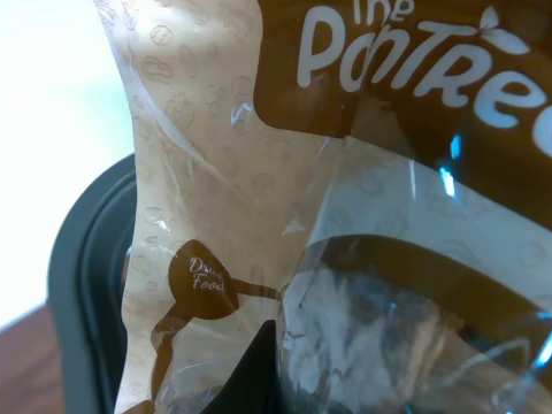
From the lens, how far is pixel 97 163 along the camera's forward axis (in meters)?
0.416

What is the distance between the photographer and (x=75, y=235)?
0.803ft

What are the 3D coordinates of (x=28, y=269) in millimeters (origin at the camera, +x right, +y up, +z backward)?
(-311, -79, -494)

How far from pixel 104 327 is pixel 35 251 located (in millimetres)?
313

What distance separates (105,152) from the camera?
411 millimetres

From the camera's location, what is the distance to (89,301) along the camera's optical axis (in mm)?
228

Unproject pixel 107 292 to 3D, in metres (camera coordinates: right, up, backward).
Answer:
(-0.103, -0.053, -0.237)

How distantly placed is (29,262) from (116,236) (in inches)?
12.10

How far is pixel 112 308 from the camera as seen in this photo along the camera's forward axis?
0.768 feet

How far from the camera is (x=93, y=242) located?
0.245 metres

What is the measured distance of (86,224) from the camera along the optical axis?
249 millimetres

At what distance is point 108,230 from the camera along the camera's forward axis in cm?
25.5

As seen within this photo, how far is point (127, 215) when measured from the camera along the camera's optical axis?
263mm

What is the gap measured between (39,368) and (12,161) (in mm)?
318

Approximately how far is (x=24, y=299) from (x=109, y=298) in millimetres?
393

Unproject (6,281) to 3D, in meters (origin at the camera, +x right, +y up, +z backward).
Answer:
(-0.335, -0.093, -0.492)

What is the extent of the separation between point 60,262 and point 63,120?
0.184 metres
